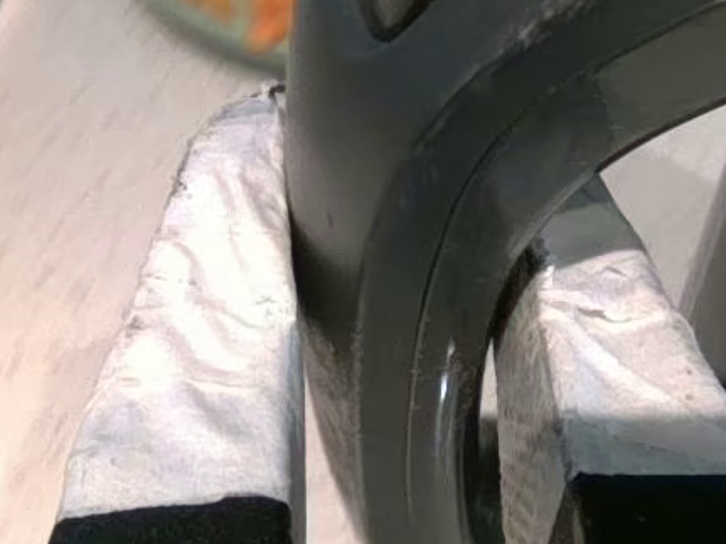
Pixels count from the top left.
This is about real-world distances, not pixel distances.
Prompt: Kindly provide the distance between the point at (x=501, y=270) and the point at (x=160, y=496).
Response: Around 37 millimetres.

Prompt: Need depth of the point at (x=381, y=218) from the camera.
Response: Around 95 millimetres.

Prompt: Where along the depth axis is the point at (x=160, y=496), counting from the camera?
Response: Around 82 millimetres.

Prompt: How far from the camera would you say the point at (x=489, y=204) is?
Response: Around 94 millimetres.

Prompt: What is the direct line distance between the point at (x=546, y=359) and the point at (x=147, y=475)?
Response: Around 36 millimetres.

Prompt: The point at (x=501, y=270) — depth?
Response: Around 101 millimetres.

